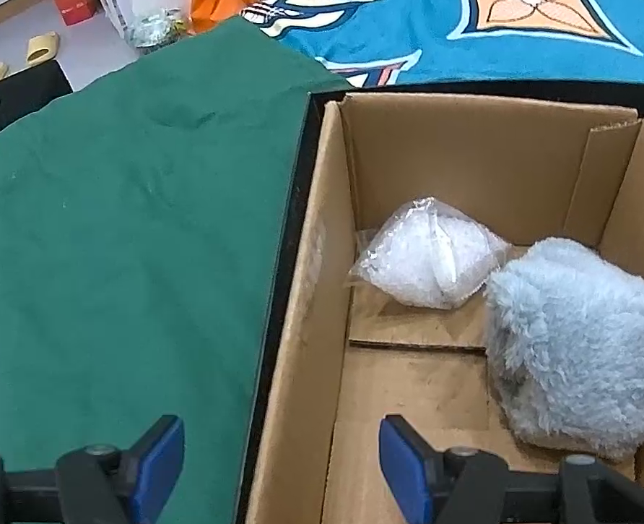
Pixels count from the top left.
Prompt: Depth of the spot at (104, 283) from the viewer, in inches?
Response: About 12.7 inches

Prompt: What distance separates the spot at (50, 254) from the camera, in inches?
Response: About 13.7 inches

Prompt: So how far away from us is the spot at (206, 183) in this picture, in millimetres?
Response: About 366 millimetres

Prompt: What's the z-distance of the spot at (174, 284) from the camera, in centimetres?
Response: About 31.3 centimetres

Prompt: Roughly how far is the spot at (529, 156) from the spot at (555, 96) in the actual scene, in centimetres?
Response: About 13.8 centimetres

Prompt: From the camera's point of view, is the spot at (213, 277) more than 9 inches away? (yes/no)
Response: Yes

